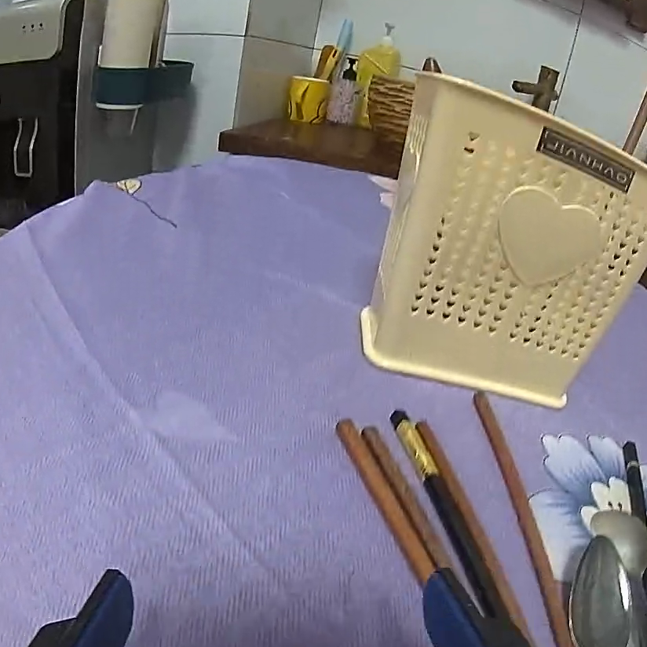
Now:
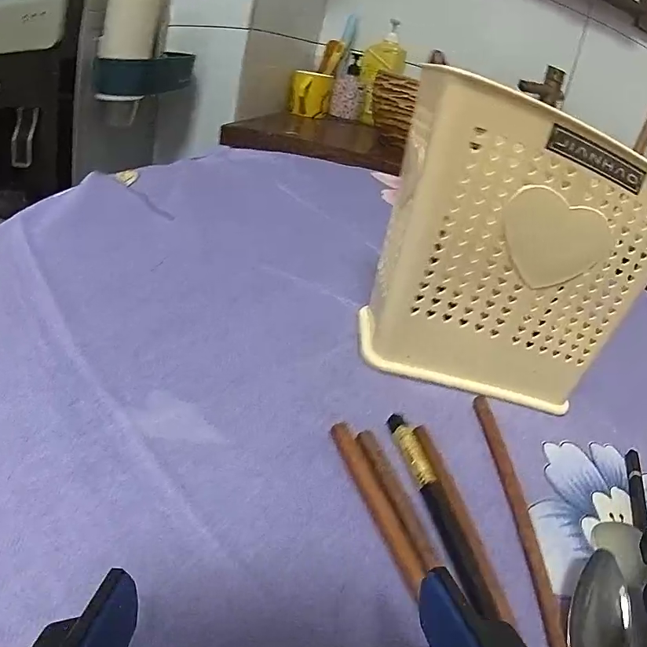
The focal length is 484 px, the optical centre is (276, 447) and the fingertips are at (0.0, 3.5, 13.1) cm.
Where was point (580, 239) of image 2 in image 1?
[573, 237]
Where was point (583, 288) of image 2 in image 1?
[577, 285]
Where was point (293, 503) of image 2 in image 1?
[302, 497]
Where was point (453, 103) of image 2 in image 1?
[446, 110]
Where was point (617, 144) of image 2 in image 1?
[606, 144]
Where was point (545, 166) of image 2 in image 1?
[536, 167]
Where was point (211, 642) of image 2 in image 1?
[224, 631]
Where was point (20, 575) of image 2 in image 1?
[40, 571]
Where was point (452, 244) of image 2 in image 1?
[449, 245]
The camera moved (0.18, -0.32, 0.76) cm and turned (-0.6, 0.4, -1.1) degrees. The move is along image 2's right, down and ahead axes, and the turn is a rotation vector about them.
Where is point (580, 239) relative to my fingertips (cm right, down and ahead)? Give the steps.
In image 1: (573, 237)
Lens distortion: too large to triangulate
Estimated depth ≈ 17.3 cm
Right of the camera ≈ 13.8 cm
Down from the camera ≈ -9.5 cm
Offset = (right, down, depth) − fingertips = (13.8, -9.5, 17.3) − (0.0, 3.5, 13.1) = (13.8, -13.0, 4.2) cm
Would the fingertips close on that exact spot? no
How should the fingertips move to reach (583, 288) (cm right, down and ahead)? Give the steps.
In image 1: (577, 285)
Lens distortion: too large to triangulate
Estimated depth ≈ 19.3 cm
Right of the camera ≈ 15.1 cm
Down from the camera ≈ -7.8 cm
Offset = (right, down, depth) − fingertips = (15.1, -7.8, 19.3) − (0.0, 3.5, 13.1) = (15.1, -11.3, 6.2) cm
Would the fingertips close on that exact spot? no
